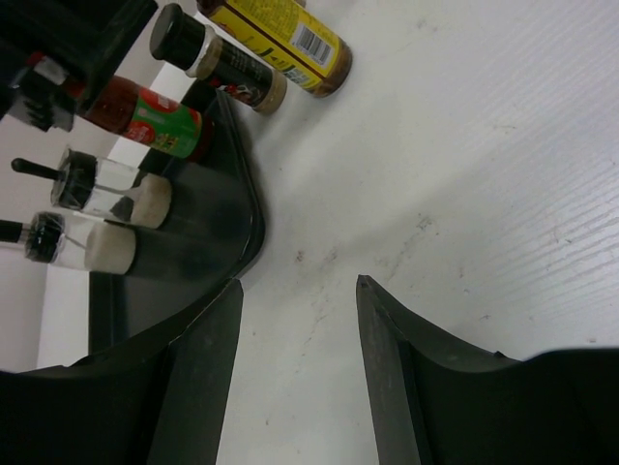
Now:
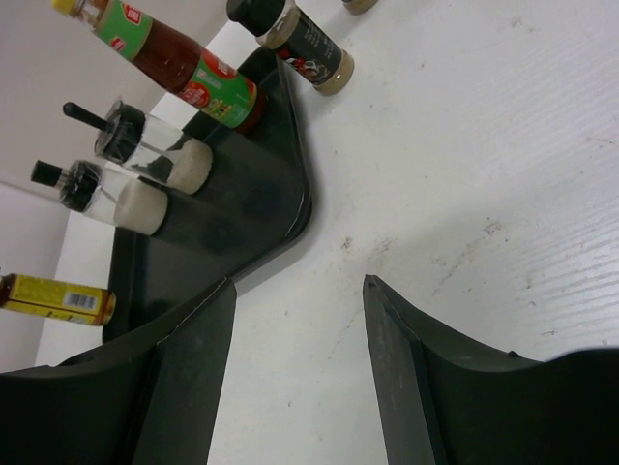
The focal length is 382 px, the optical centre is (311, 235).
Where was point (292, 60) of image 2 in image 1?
[224, 87]
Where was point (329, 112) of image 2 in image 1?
[270, 131]
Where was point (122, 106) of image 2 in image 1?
[71, 153]
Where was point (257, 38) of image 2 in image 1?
[186, 71]
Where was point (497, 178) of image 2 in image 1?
[423, 175]
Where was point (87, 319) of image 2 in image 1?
hidden
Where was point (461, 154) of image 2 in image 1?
[389, 156]
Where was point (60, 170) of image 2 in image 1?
[21, 224]
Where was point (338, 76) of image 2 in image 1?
[271, 95]
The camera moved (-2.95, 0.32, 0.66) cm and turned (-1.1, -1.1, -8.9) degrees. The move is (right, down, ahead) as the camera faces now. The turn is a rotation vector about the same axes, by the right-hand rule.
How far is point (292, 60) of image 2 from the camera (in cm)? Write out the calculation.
Match in image 1: (224, 87)
Lens distortion: small
Without the rotation = (224, 87) rotated by (1.1, 1.1, 8.9) degrees = (256, 68)
Shift in x = 256 - 292 = -36 px
Pixels from centre = 256 - 311 = -55 px
Depth = (focal length * move right - pixels from centre * move ahead) / shift = (382 * (-2.95) - (-55) * 0.66) / (-36) = (-1126.9 - (-36.3)) / (-36) = -1090.6 / (-36) = 30.3 cm
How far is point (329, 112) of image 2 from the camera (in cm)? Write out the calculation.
Match in image 1: (270, 131)
Lens distortion: small
Without the rotation = (270, 131) rotated by (1.1, 1.1, 8.9) degrees = (294, 119)
Shift in x = 294 - 329 = -35 px
Pixels from centre = 294 - 311 = -17 px
Depth = (focal length * move right - pixels from centre * move ahead) / shift = (382 * (-2.95) - (-17) * 0.66) / (-35) = (-1126.9 - (-11.22)) / (-35) = -1115.68 / (-35) = 31.9 cm
